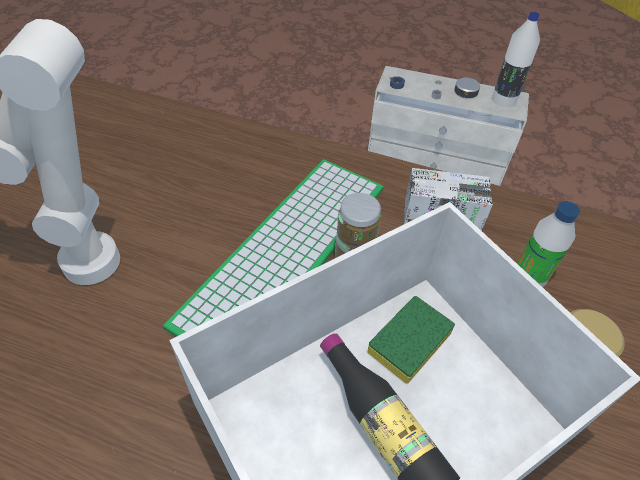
- Are the camera and the spot at [452, 458] less than 100 centimeters apart? Reply YES or NO.
- YES
- Are the camera and the box at [446, 190] less than 70 centimeters apart? Reply YES or NO.
- NO
- Are the camera and the bottle at [550, 243] less than 31 centimeters apart? Reply YES or NO.
- NO
- Are the camera and the spot at [165, 66] less than 600 centimeters apart? Reply YES or NO.
- YES
- Are the camera and the sponge at [410, 339] less than 30 centimeters apart? Reply YES or NO.
- NO
- Are the camera and the spot at [350, 127] less than 600 centimeters apart? Reply YES or NO.
- YES
- How far is the keyboard at [277, 246] from me, looking through this camera? Tell me briefly.
- Close to 84.2 centimeters.
